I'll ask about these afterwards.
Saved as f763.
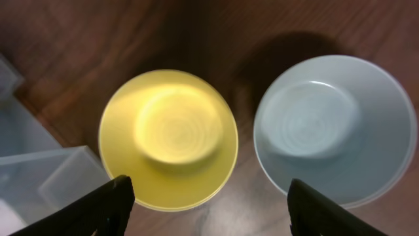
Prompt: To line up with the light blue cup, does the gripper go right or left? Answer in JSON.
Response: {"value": "right"}

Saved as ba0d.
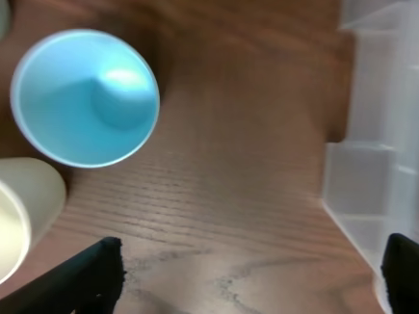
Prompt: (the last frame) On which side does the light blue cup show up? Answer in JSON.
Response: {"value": "left"}

